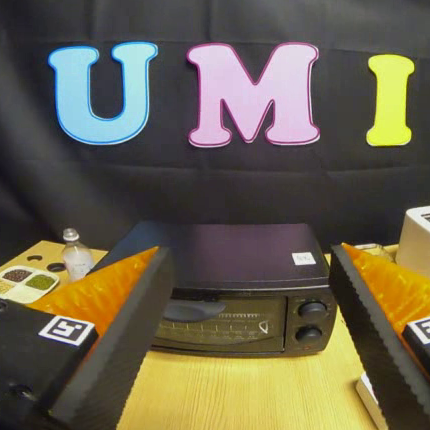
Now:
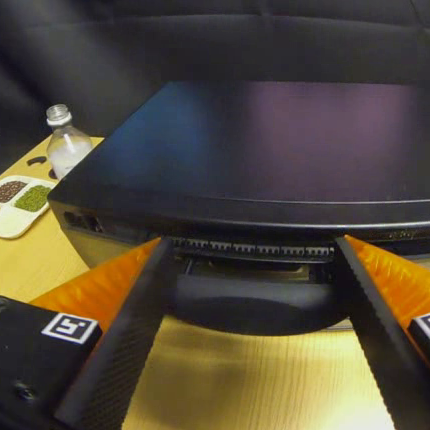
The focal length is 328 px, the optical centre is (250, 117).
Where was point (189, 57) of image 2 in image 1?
[149, 196]
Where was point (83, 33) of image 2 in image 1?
[70, 170]
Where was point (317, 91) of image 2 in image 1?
[223, 231]
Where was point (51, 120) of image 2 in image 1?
[66, 237]
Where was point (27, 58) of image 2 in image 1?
[25, 181]
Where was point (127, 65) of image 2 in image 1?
[103, 198]
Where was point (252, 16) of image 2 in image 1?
[196, 169]
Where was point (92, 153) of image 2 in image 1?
[103, 260]
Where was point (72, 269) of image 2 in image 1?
hidden
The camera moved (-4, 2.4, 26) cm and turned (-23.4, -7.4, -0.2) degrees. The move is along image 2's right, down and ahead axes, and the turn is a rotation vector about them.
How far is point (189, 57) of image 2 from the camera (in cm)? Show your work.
Match in image 1: (149, 196)
Lens distortion: too large to triangulate
Depth by eye ≈ 64.8 cm
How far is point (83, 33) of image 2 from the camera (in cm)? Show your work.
Match in image 1: (70, 170)
Lens distortion: too large to triangulate
Depth by eye ≈ 61.7 cm
